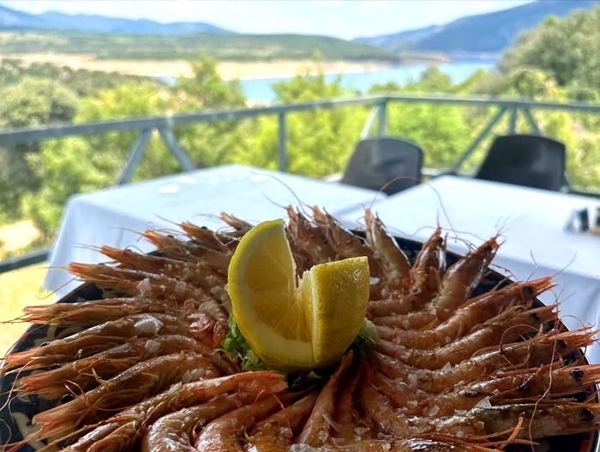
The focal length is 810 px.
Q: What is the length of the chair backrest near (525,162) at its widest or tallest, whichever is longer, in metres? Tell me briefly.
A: The object referred to as the chair backrest near (525,162) is roughly 0.38 m long.
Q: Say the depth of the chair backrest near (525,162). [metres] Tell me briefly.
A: From where the picture was taken, the chair backrest near (525,162) is about 3.85 m away.
